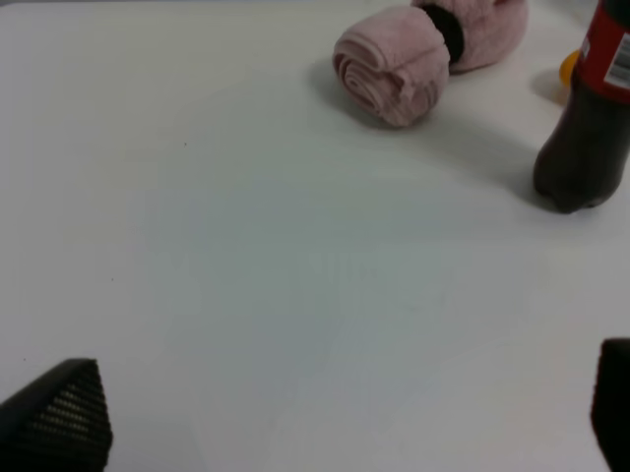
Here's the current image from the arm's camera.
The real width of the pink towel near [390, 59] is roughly 86 millimeters.
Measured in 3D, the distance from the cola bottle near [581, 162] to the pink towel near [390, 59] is 157 millimeters.
